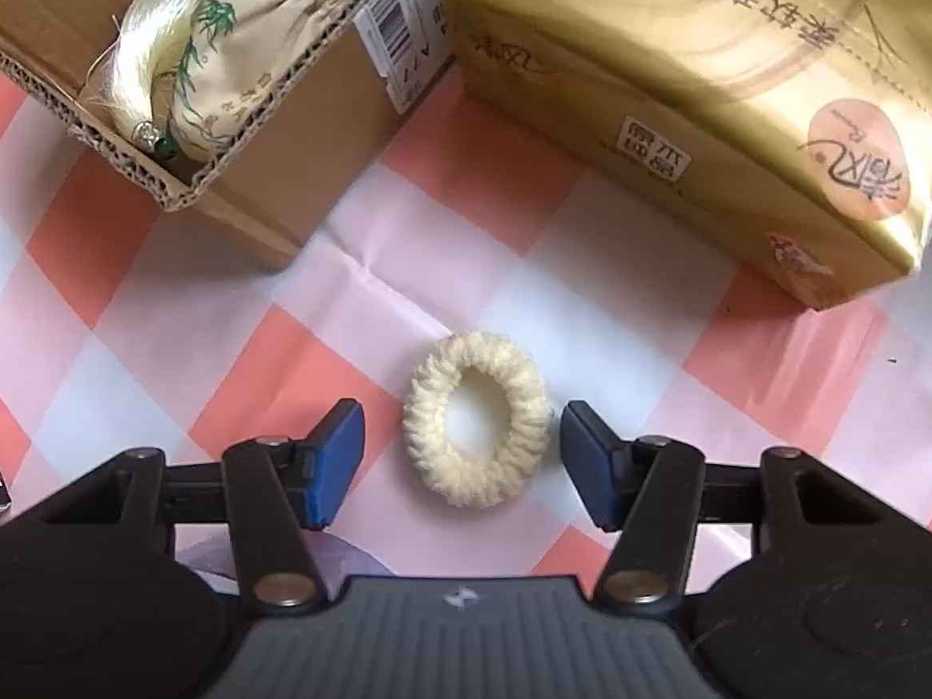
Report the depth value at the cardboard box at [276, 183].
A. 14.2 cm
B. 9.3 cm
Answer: A
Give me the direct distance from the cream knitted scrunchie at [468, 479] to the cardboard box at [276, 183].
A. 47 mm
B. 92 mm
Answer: B
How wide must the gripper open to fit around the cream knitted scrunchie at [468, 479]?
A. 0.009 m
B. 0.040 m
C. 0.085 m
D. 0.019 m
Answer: B
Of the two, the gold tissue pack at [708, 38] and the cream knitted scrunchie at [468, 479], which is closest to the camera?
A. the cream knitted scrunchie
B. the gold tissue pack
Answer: B
